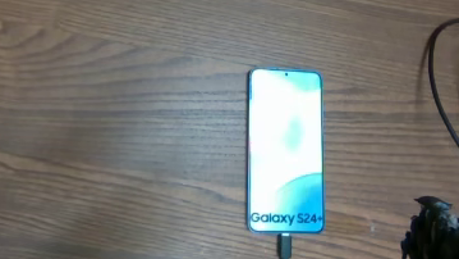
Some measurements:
**Question:** Does the end effector need a leftward or rightward shift to align with the phone located at <287, 180>? Tell me briefly.
**Answer:** Easy: right.

**Question:** Compute the distance along the gripper's forward axis from the finger tips to the phone located at <287, 180>. In cm, please. A rough figure will do. Tell me briefly.
**Answer:** Looks like 25 cm.

